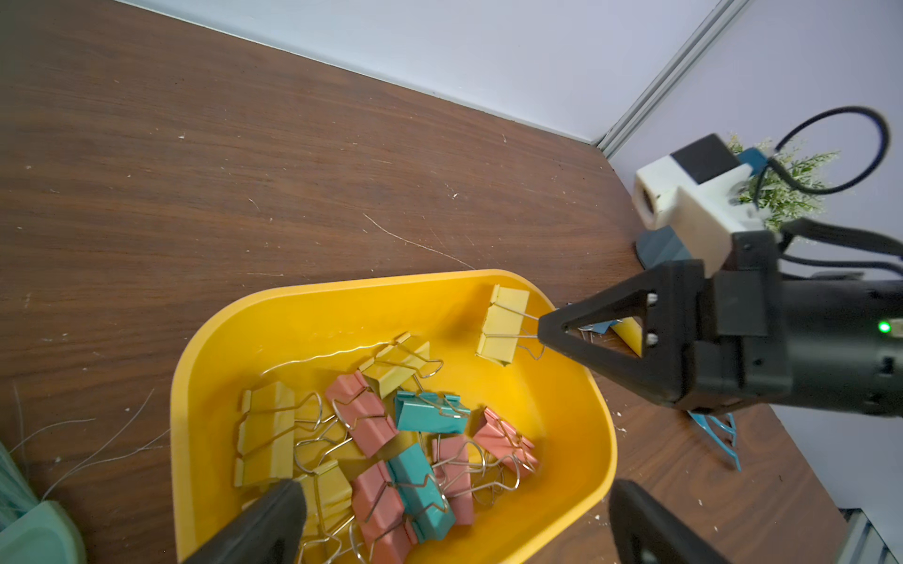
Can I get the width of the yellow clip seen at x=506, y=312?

1 inch

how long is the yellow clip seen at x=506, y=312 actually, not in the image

It's 2 inches long.

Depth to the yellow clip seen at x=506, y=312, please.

Close to 9 inches.

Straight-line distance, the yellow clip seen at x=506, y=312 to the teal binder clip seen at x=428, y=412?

That's roughly 3 inches.

